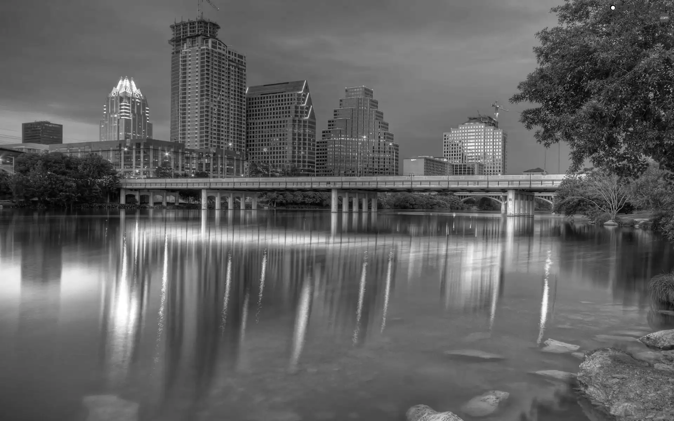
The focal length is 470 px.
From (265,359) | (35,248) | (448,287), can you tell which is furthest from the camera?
(35,248)

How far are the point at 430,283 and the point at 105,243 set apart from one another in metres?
22.6

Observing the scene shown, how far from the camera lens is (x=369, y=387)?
8.64m

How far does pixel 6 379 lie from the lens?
28.3ft

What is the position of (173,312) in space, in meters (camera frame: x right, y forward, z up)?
(-4.58, 13.32, -2.85)

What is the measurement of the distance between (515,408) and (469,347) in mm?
2929

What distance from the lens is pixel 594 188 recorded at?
6631 cm

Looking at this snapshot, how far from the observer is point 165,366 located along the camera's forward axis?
9.37 meters

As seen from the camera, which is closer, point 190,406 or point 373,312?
point 190,406

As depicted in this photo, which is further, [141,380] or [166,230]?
[166,230]

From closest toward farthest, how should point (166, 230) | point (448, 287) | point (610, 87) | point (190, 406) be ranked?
point (190, 406)
point (610, 87)
point (448, 287)
point (166, 230)

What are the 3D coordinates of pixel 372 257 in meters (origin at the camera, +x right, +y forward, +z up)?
(1.98, 26.44, -2.61)

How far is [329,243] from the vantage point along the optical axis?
33844 mm

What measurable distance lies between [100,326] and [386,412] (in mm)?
8011

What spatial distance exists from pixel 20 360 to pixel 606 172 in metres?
19.8

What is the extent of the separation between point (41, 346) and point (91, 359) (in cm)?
171

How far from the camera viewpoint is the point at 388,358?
10133mm

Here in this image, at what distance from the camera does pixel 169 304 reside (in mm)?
14203

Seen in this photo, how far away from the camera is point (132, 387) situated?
27.5 feet

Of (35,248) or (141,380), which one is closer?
(141,380)

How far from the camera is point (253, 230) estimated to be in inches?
1783

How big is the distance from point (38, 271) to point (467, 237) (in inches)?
1279

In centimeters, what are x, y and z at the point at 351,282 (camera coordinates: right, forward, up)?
(56, 1856, -282)
